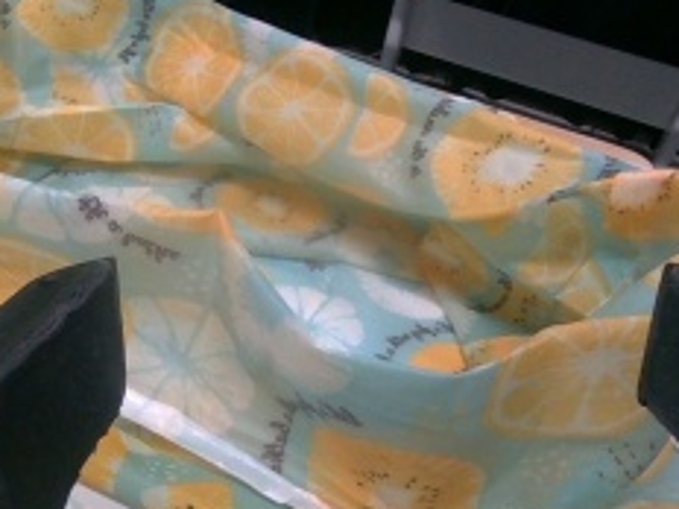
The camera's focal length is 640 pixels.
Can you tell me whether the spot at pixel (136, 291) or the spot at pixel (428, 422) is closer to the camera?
the spot at pixel (428, 422)

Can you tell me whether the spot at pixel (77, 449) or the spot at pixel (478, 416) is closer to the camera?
the spot at pixel (77, 449)

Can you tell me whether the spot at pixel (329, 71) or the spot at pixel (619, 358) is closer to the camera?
the spot at pixel (619, 358)

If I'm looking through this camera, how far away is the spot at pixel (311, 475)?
0.159m

